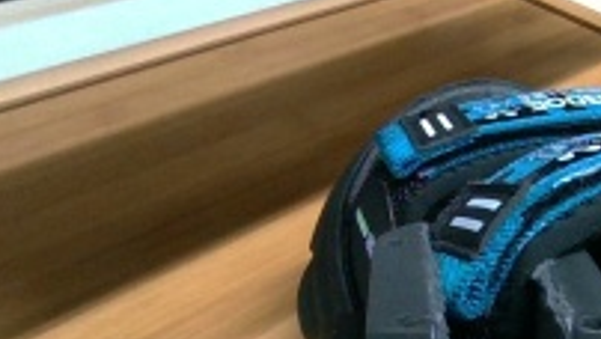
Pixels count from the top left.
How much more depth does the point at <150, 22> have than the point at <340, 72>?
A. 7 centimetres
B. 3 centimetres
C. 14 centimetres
A
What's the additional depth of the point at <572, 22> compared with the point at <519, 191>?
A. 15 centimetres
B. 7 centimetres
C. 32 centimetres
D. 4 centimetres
C
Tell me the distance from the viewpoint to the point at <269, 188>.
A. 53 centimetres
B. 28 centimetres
B
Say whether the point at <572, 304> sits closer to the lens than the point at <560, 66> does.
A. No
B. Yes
B
